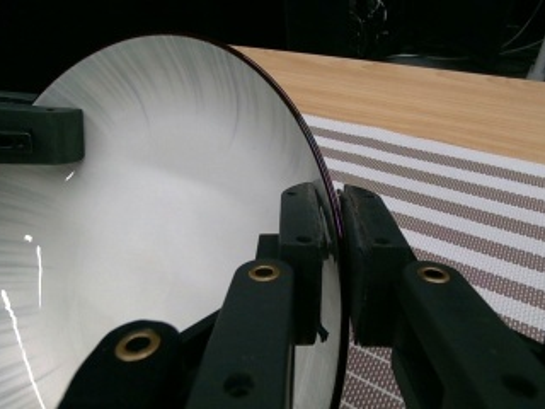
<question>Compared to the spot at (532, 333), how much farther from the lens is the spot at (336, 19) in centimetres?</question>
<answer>115.0 cm.</answer>
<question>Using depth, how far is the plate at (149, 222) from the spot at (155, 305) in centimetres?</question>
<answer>3.7 cm.</answer>
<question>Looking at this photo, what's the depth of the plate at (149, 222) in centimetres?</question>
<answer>16.7 cm.</answer>
